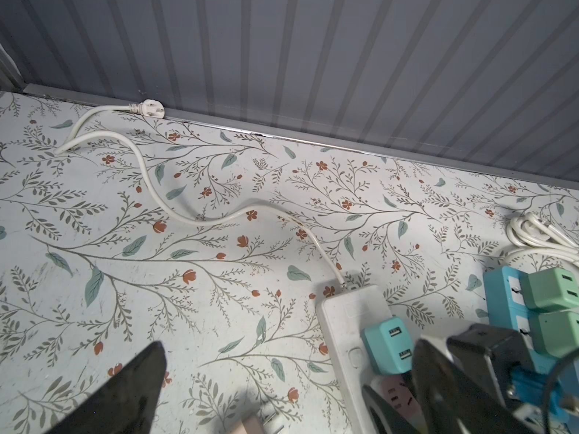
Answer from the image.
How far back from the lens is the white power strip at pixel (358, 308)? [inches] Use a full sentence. The z-distance from the camera to the white power strip at pixel (358, 308) is 11.0 inches.
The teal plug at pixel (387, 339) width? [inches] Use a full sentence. The breadth of the teal plug at pixel (387, 339) is about 1.7 inches.
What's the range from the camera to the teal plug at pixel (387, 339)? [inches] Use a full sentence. As far as I can tell, the teal plug at pixel (387, 339) is 8.8 inches from the camera.
